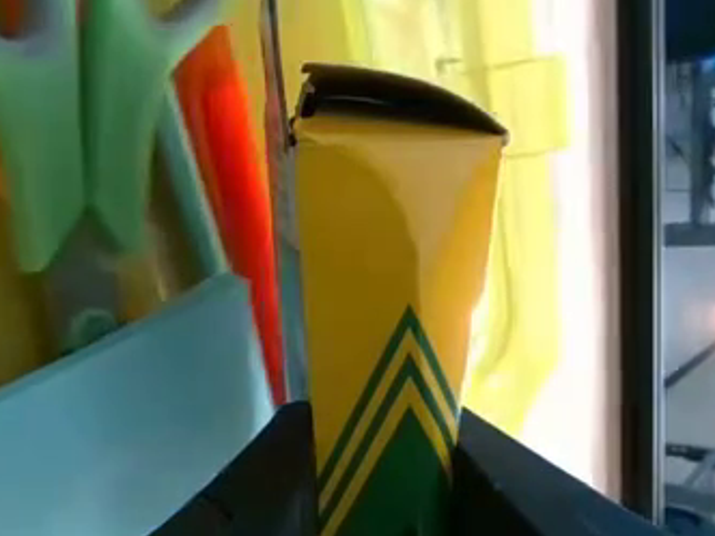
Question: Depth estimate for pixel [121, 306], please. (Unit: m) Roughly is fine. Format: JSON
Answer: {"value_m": 0.15}

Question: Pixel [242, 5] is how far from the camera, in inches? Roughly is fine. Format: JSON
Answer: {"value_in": 7}

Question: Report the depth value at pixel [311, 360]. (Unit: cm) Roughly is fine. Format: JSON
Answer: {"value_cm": 8}

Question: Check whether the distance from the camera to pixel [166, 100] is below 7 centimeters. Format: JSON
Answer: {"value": false}

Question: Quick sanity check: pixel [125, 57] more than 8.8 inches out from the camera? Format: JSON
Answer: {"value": false}

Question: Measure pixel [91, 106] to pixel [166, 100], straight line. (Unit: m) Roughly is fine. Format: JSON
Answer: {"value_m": 0.02}

